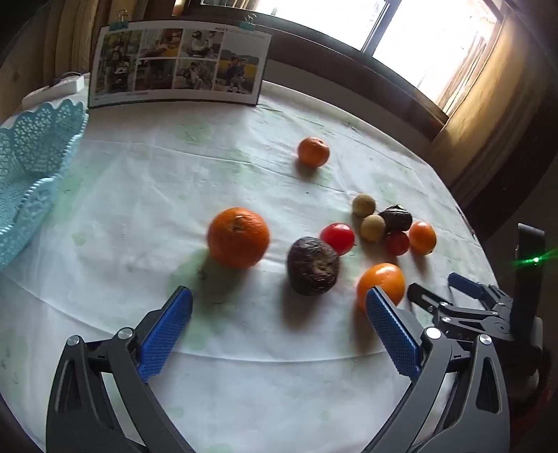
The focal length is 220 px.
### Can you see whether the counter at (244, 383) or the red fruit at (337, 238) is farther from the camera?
the red fruit

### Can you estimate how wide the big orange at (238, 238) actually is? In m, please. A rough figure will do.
approximately 0.04 m

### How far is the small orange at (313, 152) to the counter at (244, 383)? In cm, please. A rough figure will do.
approximately 23 cm

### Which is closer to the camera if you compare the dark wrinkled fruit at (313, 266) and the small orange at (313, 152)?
the dark wrinkled fruit

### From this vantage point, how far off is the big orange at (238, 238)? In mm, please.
approximately 118 mm

